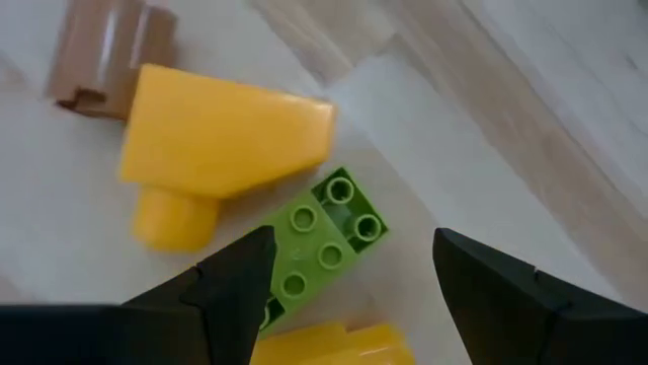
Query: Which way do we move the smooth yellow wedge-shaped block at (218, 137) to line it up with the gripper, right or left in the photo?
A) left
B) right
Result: B
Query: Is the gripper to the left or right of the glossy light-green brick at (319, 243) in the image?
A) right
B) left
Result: A
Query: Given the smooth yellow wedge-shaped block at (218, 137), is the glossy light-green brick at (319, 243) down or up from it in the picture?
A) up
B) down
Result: B
